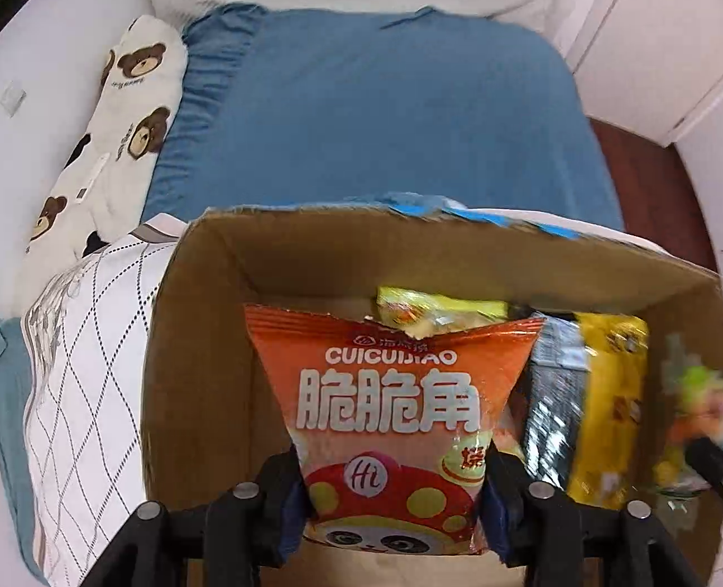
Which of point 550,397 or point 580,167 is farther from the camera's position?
point 580,167

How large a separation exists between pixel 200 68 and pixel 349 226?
3.574 ft

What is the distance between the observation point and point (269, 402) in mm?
212

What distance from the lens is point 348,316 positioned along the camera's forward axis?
22.9 cm

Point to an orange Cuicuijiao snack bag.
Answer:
(394, 402)

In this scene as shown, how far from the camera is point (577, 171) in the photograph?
0.69 m

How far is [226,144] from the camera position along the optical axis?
74.8cm

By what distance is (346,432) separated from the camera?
7.8 cm

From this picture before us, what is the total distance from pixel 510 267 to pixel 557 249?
0.03 meters

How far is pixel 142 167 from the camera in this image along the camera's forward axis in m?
0.72

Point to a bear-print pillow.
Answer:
(126, 118)

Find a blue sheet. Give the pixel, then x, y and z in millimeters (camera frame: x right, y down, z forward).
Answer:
(377,118), at (30, -420, 744)

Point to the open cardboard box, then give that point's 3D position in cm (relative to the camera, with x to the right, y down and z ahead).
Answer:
(199,357), at (-7.7, 2.8, 14.8)

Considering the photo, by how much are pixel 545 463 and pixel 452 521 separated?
0.15 metres

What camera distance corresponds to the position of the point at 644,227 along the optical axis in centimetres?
113.5

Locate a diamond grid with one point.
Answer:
(81, 374)

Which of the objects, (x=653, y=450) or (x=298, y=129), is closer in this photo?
(x=653, y=450)

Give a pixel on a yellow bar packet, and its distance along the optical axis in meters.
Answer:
(609,402), 0.181 meters

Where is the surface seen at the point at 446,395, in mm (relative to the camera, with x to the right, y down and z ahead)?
(20, 24, 78)

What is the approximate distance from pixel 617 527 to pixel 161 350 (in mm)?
163

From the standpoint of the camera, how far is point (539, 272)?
17.8cm

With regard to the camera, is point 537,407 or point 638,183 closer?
point 537,407

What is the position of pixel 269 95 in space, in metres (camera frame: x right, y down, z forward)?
(-0.249, -0.528, 0.782)
